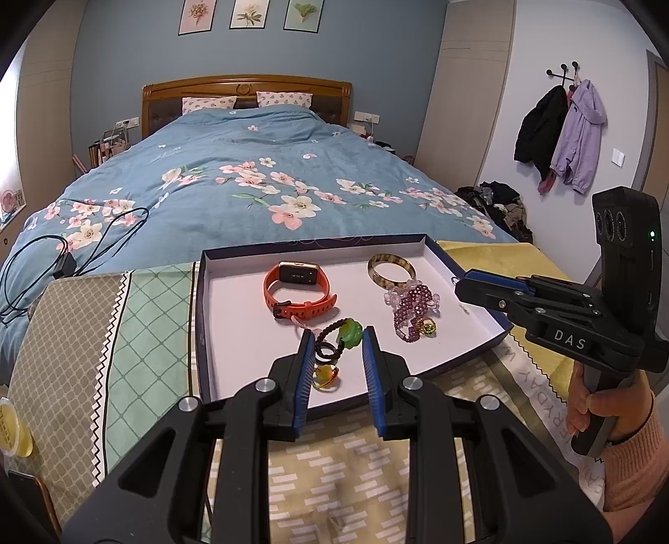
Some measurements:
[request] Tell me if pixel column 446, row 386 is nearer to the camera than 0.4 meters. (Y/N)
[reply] Y
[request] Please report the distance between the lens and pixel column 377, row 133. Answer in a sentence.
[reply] The scene depth at pixel column 377, row 133 is 2.25 meters.
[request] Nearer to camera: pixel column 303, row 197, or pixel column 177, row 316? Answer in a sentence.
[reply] Comparing how far pixel column 303, row 197 and pixel column 177, row 316 are from the camera, the nearer is pixel column 177, row 316.
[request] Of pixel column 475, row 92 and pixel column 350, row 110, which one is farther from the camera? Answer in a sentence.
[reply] From the camera's viewpoint, the farther of pixel column 350, row 110 and pixel column 475, row 92 is pixel column 350, row 110.
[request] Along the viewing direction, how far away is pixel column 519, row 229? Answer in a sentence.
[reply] The camera is separated from pixel column 519, row 229 by 1.37 meters.
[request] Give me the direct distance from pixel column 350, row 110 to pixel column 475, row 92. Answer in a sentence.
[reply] Between pixel column 350, row 110 and pixel column 475, row 92, the distance is 1.15 meters.
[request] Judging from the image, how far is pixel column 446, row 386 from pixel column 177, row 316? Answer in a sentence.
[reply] A straight line from pixel column 446, row 386 to pixel column 177, row 316 would be 0.26 meters long.
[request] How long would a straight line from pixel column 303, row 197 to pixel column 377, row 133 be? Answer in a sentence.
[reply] The distance of pixel column 303, row 197 from pixel column 377, row 133 is about 2.06 meters.
